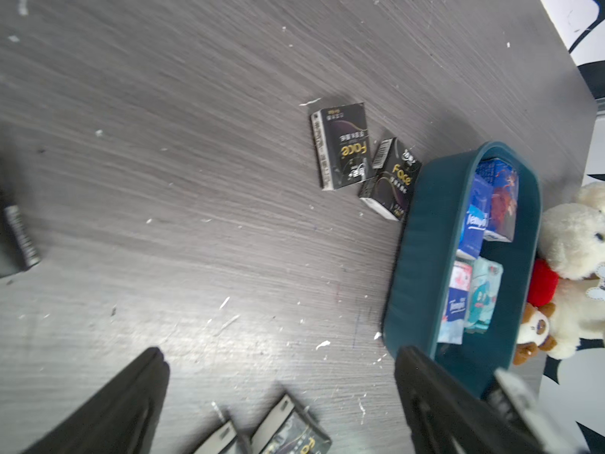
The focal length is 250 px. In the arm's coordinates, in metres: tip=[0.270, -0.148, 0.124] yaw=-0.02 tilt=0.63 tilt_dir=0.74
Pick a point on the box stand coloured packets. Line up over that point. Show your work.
Box stand coloured packets: pixel (472, 223)
Where the gripper would land: (207, 283)
Gap right in the picture ≈ 0.233 m
Gap up in the picture ≈ 0.040 m
Picture right, in the arm's axes = (cos(yaw), sin(yaw)) = (cos(-0.02), sin(-0.02)) = (1.000, -0.020)
Picture up, in the arm's axes = (-sin(yaw), cos(yaw)) = (0.020, 1.000)
Move = gap right · picture right + gap up · picture up = 0.233 · (1.000, -0.020) + 0.040 · (0.020, 1.000) = (0.234, 0.035) m
Goal = tip + move = (0.270, -0.148) + (0.234, 0.035) = (0.504, -0.113) m
Length of the move = √(0.234² + 0.035²) = 0.237 m
Lined up already (within 0.02 m)? 0.237 ≥ 0.02, so no
